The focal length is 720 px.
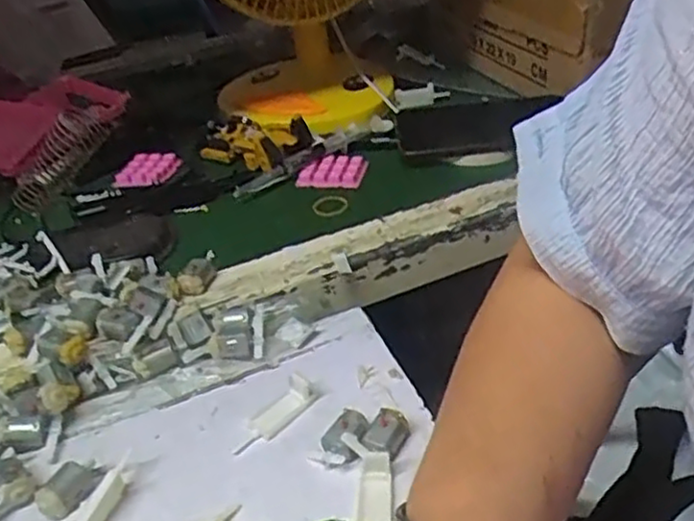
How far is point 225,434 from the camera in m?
0.436

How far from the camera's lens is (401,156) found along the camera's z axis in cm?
67.0

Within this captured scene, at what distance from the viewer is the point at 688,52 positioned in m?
0.261

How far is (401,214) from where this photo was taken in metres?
0.580

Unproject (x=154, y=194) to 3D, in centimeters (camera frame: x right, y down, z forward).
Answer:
(-18.0, -6.1, 67.8)

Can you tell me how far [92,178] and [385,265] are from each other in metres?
0.324

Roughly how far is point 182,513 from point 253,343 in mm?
125

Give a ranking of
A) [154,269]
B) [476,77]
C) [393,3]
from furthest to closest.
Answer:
1. [393,3]
2. [476,77]
3. [154,269]

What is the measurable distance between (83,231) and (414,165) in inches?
11.67

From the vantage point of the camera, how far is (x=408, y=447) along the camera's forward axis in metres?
0.407

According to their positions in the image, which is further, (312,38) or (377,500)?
(312,38)

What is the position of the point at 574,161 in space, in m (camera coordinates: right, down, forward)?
(0.104, -0.045, 0.321)

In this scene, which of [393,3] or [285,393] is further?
[393,3]

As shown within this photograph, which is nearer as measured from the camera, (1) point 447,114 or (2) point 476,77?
(1) point 447,114

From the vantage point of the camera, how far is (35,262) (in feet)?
1.916

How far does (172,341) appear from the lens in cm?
48.5

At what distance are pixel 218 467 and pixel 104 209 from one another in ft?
1.064

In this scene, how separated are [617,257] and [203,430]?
0.879ft

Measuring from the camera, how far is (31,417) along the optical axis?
0.438m

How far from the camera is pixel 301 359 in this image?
479 mm

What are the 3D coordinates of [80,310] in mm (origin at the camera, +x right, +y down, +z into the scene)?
(-181, 34, 494)

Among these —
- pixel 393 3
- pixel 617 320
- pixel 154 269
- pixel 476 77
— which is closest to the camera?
pixel 617 320

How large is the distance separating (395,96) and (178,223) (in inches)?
11.05
